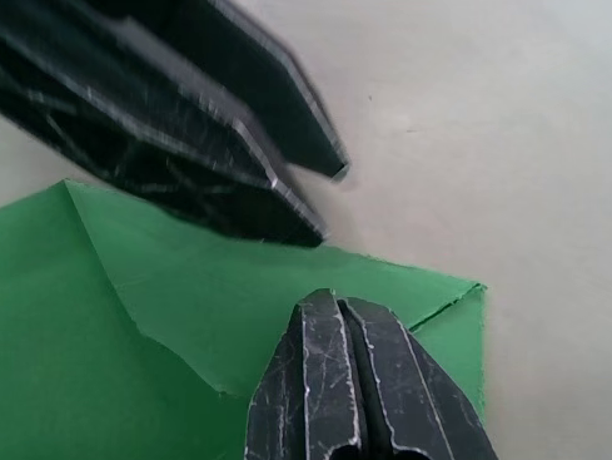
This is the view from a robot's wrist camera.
### is the spot at 285,240 nearer to camera compared to the spot at 265,436
no

### depth from camera for the spot at 347,355
~0.069 metres

### Please report the distance between the lens and the spot at 50,416.
~0.092 metres

### For this image, is the spot at 260,240 less than 0.17 metres away from the camera?
yes

